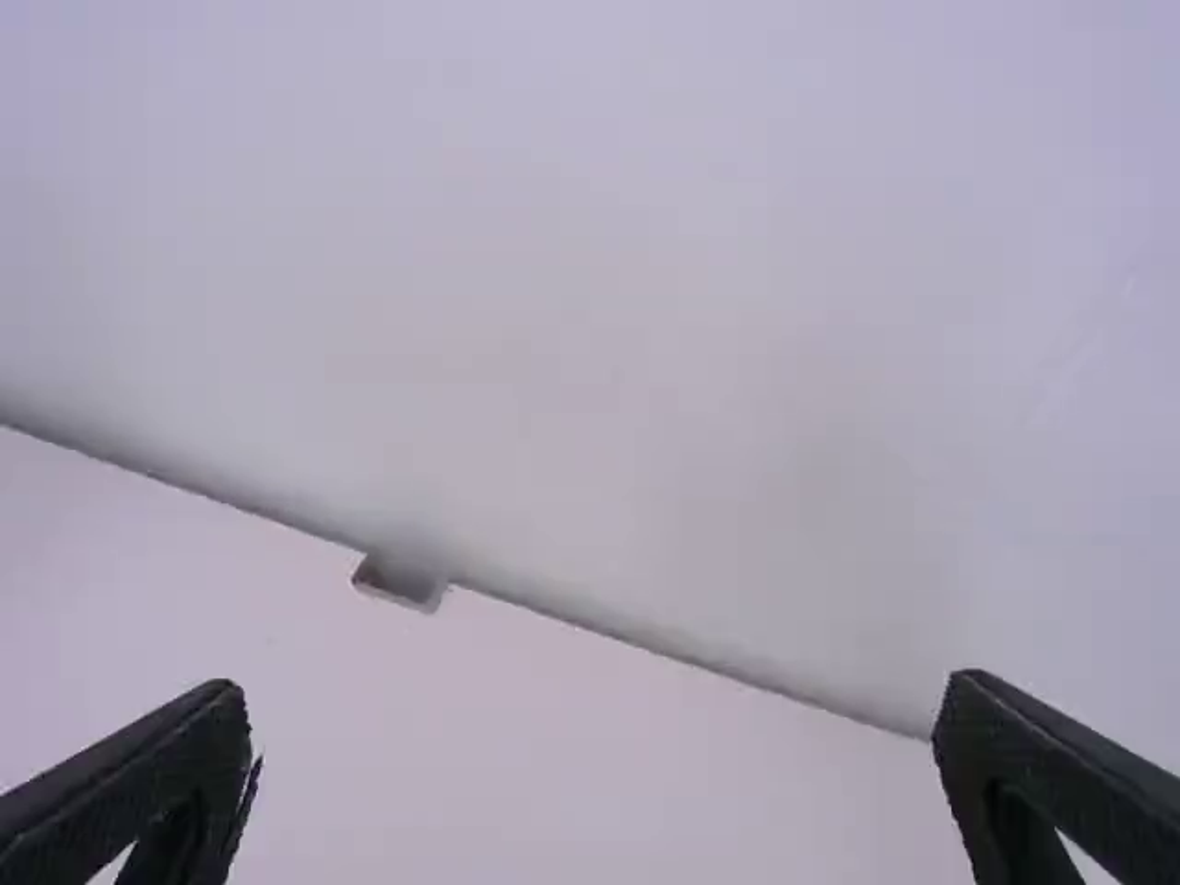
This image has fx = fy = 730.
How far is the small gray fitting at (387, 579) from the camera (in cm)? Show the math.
Real span: about 6.8 cm
Opposite edges: (356, 568), (441, 599)
Span in the image = sqrt((441 - 356)^2 + (599 - 568)^2) = 90 px
Distance from the camera = focal length * real span / span in the image = 730 * 6.8 / 90 = 55.2 cm
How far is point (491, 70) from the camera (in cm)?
33.8
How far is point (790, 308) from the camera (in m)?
0.366
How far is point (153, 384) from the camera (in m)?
0.526
